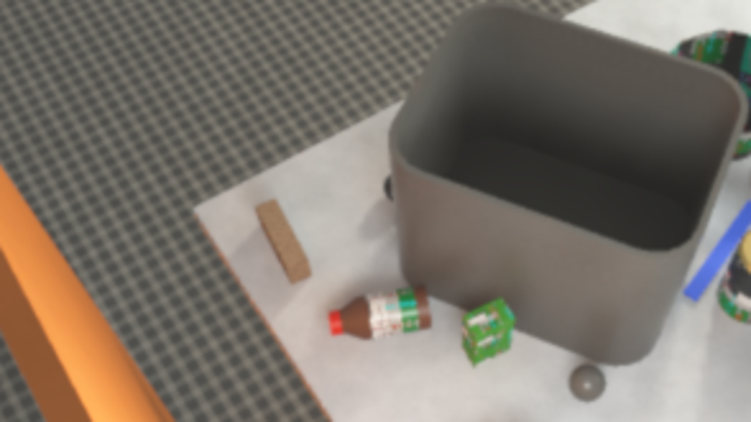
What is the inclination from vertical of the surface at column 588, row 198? 90 deg
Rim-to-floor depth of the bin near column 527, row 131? 23 cm
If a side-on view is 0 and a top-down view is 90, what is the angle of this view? 55 deg
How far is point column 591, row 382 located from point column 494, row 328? 12 cm
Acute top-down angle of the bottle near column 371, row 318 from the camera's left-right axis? 9 deg
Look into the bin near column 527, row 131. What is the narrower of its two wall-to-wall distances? 25 cm
